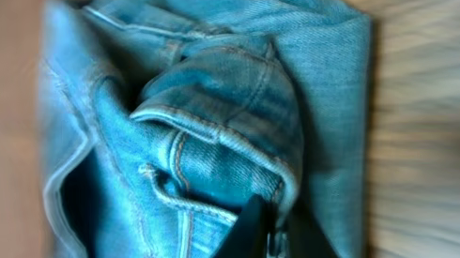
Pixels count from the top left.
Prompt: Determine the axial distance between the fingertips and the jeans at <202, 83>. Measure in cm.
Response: 4.8 cm.

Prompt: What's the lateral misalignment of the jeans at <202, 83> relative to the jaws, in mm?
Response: 31 mm to the left.

